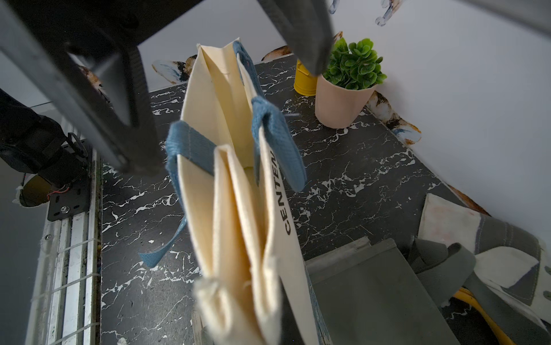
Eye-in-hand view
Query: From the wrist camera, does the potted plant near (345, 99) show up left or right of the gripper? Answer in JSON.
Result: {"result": "right"}
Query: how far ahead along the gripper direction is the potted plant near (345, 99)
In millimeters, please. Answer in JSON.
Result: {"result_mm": 379}
